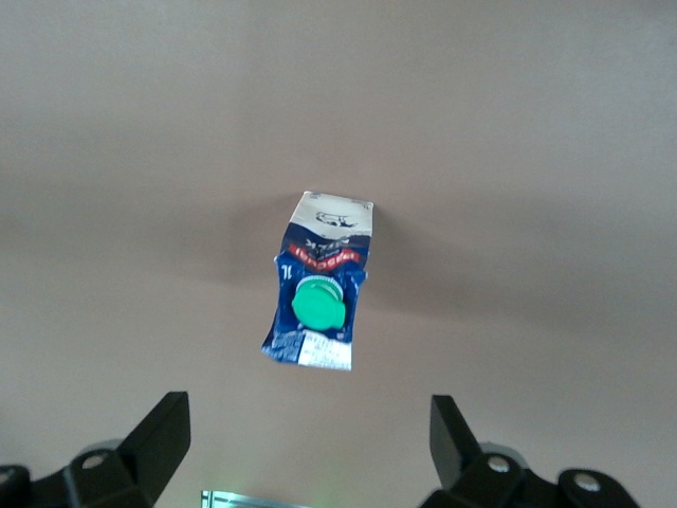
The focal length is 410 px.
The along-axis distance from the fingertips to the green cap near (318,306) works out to 0.096 meters.
